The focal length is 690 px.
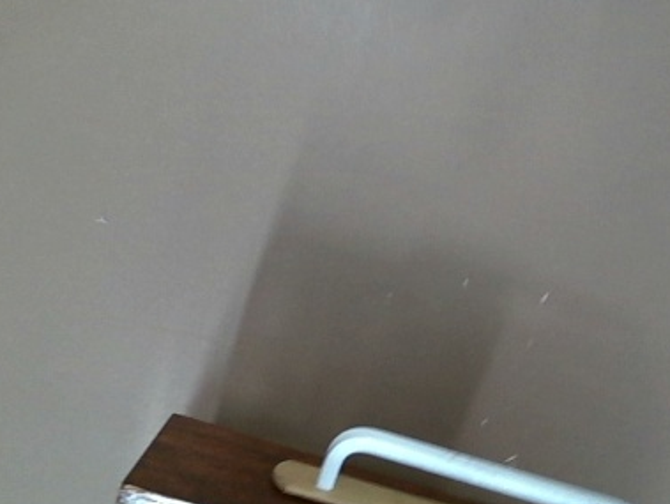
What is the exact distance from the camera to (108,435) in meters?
0.487

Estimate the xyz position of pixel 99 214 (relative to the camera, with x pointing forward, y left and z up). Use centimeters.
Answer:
(45.6, 14.8, 2.3)

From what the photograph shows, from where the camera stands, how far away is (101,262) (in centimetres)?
46.3

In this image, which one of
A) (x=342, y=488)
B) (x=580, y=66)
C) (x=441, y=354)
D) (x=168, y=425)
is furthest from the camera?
(x=441, y=354)

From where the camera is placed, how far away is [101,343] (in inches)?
18.64

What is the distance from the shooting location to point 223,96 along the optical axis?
0.437 meters

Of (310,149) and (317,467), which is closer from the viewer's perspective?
(317,467)

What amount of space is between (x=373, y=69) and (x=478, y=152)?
84 millimetres

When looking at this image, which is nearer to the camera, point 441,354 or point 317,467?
point 317,467

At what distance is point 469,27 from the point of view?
1.375ft

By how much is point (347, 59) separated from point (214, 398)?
24.2 cm

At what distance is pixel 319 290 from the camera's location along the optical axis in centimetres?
45.9

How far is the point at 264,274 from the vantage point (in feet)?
1.505

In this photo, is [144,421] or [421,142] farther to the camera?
[144,421]

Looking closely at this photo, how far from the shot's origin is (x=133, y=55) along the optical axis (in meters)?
0.435

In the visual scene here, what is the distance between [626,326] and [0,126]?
42.6 cm

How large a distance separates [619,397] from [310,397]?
0.718 feet

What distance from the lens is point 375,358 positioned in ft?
1.532

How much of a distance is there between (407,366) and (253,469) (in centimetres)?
16.7

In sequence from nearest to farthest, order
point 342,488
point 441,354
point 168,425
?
point 342,488, point 168,425, point 441,354

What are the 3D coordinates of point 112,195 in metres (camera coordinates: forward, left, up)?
(0.453, 0.139, 0.035)

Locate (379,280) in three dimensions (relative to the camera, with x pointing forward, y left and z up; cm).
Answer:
(45.5, -3.0, -1.9)

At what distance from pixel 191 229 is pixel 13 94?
0.434 ft
